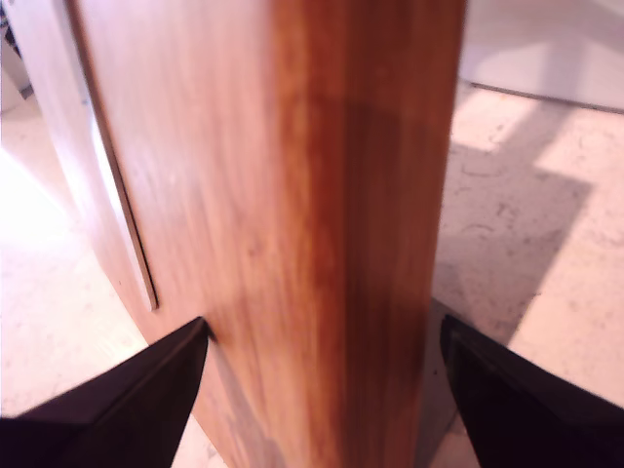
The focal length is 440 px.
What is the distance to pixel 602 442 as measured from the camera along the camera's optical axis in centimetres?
6.9

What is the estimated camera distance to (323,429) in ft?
0.32

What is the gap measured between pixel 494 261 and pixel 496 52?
6.08 inches

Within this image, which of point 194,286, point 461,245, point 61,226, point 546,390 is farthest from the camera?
point 61,226

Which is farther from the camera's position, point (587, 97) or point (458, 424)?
point (587, 97)

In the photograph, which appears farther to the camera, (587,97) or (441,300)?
(587,97)

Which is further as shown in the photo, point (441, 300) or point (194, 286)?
point (441, 300)

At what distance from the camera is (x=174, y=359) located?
4.14 inches

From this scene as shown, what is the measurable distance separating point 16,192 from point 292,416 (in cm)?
46.4

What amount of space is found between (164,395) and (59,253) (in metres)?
0.30

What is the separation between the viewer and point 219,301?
0.373 ft

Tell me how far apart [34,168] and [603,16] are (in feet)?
1.70

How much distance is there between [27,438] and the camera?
0.06 metres

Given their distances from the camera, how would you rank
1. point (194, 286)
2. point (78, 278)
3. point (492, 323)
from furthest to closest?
point (78, 278) → point (492, 323) → point (194, 286)

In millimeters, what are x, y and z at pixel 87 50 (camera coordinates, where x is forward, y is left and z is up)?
(126, 65, 52)

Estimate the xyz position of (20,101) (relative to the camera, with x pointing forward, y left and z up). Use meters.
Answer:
(0.669, 0.447, 0.199)

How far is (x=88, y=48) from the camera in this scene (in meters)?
0.12

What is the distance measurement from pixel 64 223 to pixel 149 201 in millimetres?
298

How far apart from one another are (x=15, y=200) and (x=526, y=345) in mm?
463

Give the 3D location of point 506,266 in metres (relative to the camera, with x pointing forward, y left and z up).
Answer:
(0.225, -0.095, -0.016)

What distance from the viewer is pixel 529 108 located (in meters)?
0.31

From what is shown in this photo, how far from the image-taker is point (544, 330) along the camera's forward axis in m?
0.20

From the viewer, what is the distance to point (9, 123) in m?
0.61
